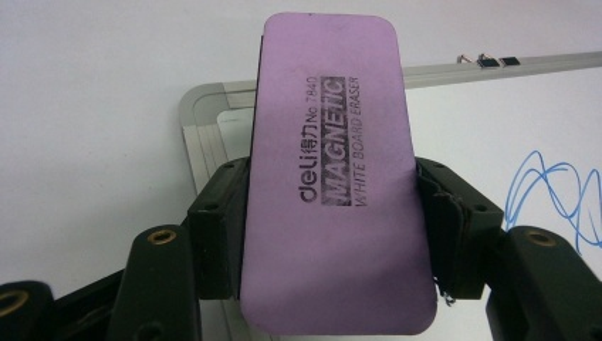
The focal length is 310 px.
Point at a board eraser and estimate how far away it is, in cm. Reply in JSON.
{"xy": [337, 276], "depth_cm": 7.7}
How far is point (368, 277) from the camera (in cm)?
7.7
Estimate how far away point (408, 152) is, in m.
0.09
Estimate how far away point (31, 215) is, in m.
0.12
